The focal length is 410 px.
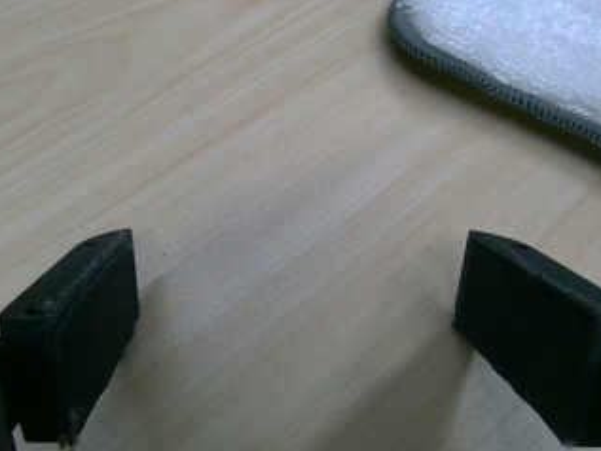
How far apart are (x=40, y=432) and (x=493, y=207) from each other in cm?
12.2

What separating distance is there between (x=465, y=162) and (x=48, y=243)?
0.13 meters

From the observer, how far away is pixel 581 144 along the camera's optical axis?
14.0cm

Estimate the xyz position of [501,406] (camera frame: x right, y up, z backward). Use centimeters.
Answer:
(4.6, -4.2, -10.0)

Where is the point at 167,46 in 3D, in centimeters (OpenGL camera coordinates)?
(-4.9, 6.6, -14.7)

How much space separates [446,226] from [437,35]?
7.3cm

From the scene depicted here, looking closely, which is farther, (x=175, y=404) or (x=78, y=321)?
(x=175, y=404)

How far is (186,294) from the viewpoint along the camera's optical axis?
0.345 ft

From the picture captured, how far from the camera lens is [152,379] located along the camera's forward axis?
95 millimetres

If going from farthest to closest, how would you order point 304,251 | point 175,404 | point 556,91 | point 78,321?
1. point 556,91
2. point 304,251
3. point 175,404
4. point 78,321

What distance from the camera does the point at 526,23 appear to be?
0.15 m

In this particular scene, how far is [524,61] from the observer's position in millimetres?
144

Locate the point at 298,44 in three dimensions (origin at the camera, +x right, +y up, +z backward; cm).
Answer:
(-0.1, 6.7, -15.3)

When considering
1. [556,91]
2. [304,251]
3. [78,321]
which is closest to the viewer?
[78,321]

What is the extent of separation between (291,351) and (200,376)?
0.02m

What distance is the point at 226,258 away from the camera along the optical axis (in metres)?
0.11

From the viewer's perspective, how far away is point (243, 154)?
0.13 metres

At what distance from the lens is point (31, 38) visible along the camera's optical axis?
5.70 inches

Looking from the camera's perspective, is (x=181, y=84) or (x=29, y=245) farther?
(x=181, y=84)

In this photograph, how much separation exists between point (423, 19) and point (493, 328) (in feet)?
0.38

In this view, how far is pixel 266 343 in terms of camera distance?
101mm

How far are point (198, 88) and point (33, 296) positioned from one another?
0.322 feet
